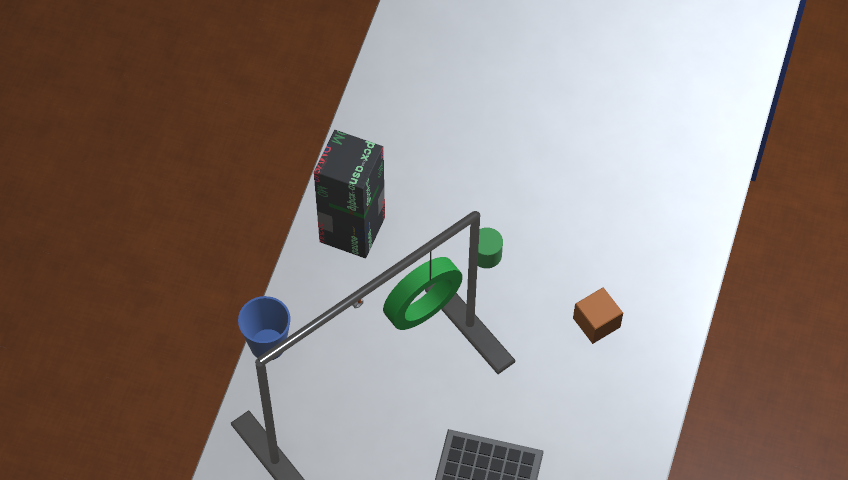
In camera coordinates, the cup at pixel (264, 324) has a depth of 2.9 meters.
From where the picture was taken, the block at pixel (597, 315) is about 2.8 meters away.
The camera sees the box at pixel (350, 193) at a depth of 2.8 meters.
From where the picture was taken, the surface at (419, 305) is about 2.7 meters away.
